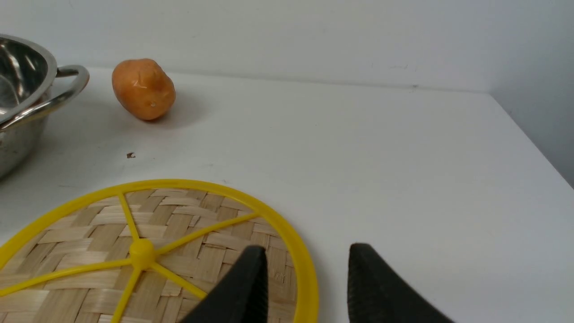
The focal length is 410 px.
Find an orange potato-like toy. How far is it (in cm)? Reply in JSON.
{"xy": [144, 90], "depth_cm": 41.8}
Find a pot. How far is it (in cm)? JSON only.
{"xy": [30, 71], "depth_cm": 42.0}
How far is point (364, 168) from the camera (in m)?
0.407
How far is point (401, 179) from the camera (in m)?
0.395
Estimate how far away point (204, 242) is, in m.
0.279
